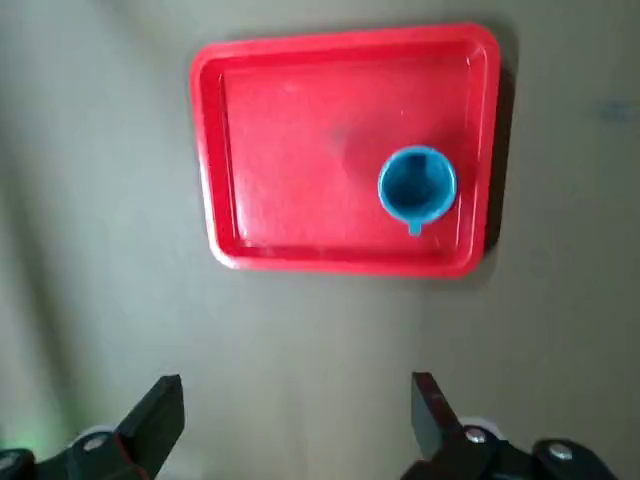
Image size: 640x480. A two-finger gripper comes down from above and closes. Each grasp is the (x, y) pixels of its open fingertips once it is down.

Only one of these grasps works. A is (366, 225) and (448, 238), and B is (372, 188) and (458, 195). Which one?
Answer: B

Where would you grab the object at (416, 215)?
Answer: [[374, 189], [460, 173]]

